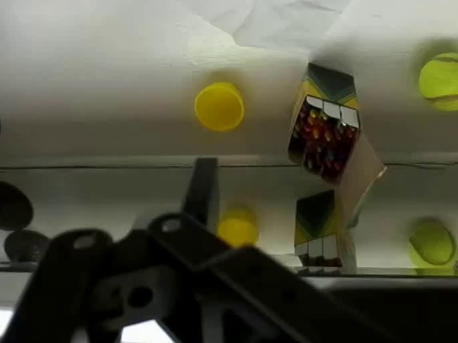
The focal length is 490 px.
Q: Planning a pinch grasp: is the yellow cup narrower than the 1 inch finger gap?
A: no
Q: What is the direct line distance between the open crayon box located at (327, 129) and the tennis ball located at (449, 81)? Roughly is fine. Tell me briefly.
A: I get 5 inches.
